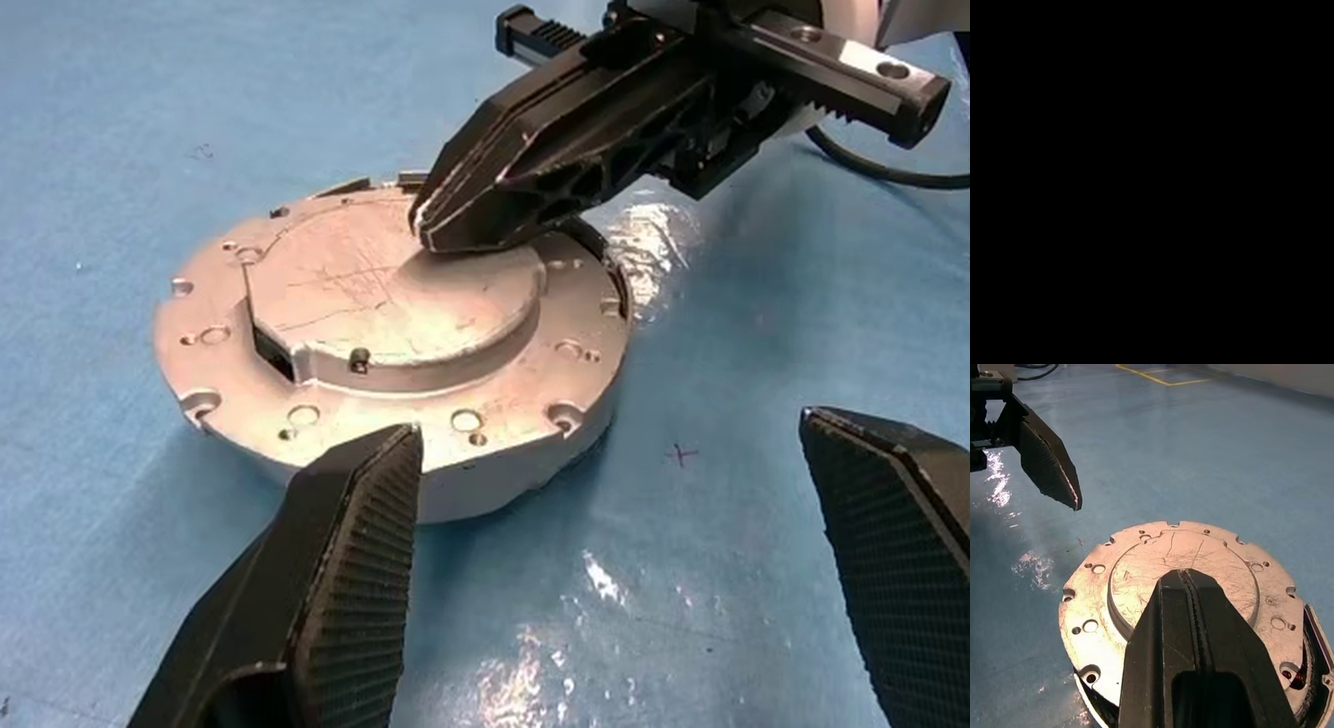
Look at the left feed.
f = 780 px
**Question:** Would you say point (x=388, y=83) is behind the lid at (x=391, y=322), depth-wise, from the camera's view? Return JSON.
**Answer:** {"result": true}

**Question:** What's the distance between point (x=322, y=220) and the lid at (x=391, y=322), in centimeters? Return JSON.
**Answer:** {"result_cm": 3.8}

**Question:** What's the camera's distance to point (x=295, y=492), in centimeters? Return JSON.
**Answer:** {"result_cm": 8.6}

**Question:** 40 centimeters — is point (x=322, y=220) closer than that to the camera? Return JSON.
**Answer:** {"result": true}

